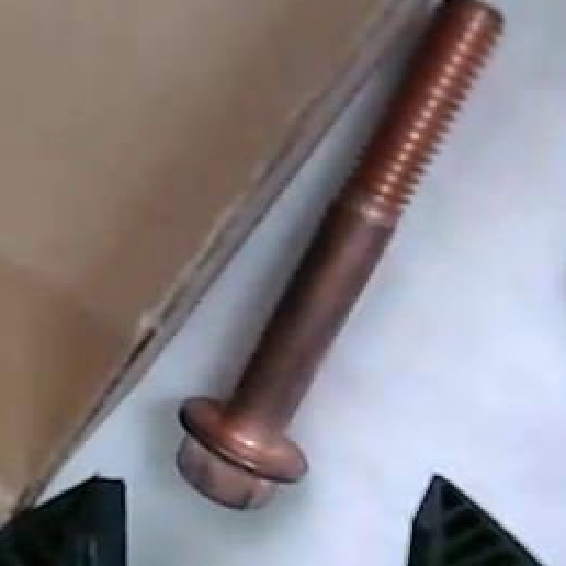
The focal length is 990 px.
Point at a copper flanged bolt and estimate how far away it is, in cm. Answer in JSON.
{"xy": [240, 453], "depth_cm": 14.2}
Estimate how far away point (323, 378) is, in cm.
15.2
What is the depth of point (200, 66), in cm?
14.1
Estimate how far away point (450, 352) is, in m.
0.147
